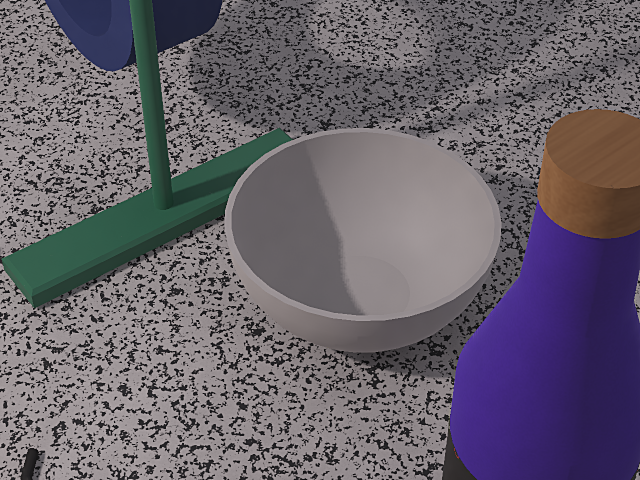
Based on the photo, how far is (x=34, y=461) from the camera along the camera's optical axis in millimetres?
522

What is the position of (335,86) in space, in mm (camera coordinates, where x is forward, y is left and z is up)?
(704, -9, 85)

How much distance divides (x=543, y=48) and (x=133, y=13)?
0.929 ft

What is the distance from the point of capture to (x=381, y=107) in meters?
0.691

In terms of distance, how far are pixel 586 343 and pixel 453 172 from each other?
25.0 cm

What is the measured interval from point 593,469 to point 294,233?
0.265 metres

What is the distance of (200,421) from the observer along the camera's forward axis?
541 millimetres

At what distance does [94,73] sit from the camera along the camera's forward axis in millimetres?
711

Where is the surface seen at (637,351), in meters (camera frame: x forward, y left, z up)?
(0.356, -0.089, -0.031)

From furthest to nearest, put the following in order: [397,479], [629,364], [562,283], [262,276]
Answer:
[262,276] → [397,479] → [629,364] → [562,283]

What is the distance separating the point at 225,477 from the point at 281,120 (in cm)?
22.9

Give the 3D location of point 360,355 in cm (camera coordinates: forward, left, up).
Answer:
(56.7, -1.8, -5.2)

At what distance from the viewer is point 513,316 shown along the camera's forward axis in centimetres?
35.4

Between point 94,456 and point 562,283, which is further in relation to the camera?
point 94,456

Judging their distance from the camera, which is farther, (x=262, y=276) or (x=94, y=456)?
(x=262, y=276)

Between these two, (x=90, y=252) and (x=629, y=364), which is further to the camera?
(x=90, y=252)

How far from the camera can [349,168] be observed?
1.990 ft

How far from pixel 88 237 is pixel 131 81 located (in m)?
0.135

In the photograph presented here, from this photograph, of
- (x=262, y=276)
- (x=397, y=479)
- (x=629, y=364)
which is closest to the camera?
(x=629, y=364)

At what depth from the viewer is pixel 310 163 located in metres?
0.600

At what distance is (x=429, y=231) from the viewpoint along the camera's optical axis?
1.971ft

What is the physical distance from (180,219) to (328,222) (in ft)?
0.234

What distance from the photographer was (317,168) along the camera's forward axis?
1.977 ft
